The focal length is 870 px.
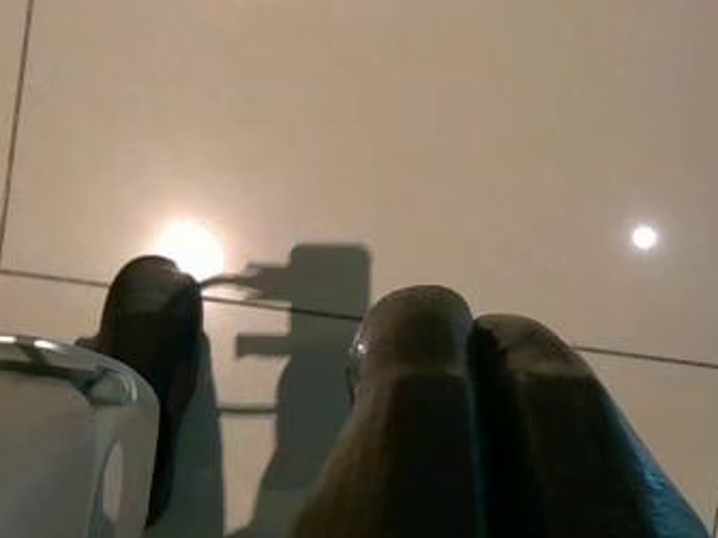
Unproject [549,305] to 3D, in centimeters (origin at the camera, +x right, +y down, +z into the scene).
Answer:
(14.5, 2.8, 65.2)

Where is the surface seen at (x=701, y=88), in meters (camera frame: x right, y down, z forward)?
(0.261, -0.136, 0.654)

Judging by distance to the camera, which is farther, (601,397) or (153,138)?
(153,138)

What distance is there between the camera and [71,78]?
627 mm

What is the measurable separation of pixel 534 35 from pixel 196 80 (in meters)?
0.249

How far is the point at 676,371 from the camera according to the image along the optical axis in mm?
660

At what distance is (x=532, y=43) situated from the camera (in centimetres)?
64.3

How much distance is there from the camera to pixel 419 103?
63.9cm

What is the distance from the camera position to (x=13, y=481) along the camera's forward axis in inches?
7.64

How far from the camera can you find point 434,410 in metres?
0.068

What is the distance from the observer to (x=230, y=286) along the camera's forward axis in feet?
2.095

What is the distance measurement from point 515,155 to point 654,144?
108 mm

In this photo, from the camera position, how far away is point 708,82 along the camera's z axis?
0.654m

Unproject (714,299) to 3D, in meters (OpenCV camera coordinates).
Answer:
(0.276, 0.023, 0.662)

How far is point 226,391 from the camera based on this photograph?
645 millimetres

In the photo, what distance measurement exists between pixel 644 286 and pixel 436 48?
23.8 centimetres

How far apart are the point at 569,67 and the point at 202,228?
0.294 meters

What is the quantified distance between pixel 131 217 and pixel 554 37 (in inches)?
13.19

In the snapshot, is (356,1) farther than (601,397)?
Yes

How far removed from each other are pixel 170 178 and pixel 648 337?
0.378 meters

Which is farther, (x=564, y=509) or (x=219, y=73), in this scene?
(x=219, y=73)
